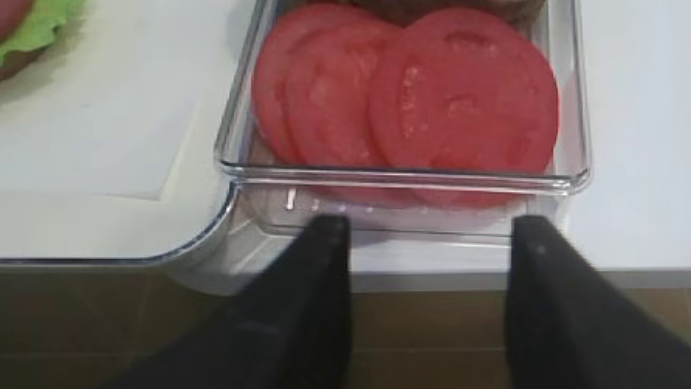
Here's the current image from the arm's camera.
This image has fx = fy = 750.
* **the tomato slice at pixel x=464, y=92 sideways distance from gripper:** right 14 millimeters
* **fingers to the tomato slice at pixel x=464, y=92 forward along the tool axis:** 180 millimeters
